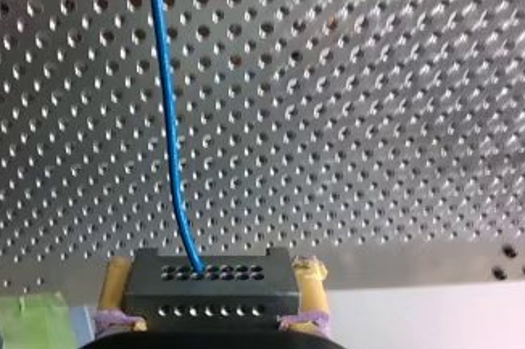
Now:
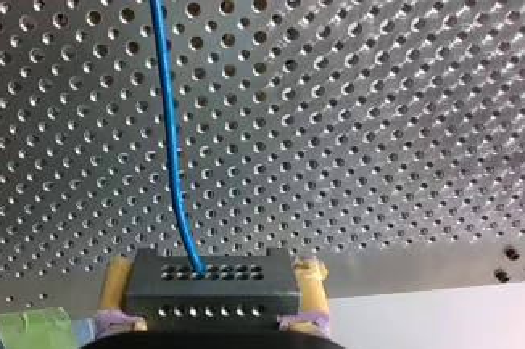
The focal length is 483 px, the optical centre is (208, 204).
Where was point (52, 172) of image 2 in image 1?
[54, 158]
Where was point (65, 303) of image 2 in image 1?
[62, 288]
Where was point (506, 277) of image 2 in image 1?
[503, 275]
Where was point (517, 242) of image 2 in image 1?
[516, 240]
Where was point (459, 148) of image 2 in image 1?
[461, 146]
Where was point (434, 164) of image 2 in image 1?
[435, 161]
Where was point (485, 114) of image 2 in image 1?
[488, 113]
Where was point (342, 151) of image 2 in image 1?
[344, 145]
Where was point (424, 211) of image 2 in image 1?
[424, 207]
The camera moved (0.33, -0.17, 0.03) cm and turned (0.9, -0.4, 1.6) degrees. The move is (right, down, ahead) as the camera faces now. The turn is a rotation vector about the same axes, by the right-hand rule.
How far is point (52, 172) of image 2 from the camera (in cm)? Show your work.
Match in image 1: (54, 158)
Lens distortion: small
Without the rotation = (54, 158) rotated by (-0.9, 0.4, -1.6) degrees = (57, 170)
Shift in x = 57 − 52 = 5 px, too small to triangulate
Depth ≈ 36.0 cm
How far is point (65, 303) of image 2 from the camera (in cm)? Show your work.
Match in image 1: (62, 288)
Lens distortion: small
Without the rotation = (62, 288) rotated by (-0.9, 0.4, -1.6) degrees = (68, 300)
Shift in x = 68 − 65 = 3 px, too small to triangulate
Depth ≈ 44.7 cm
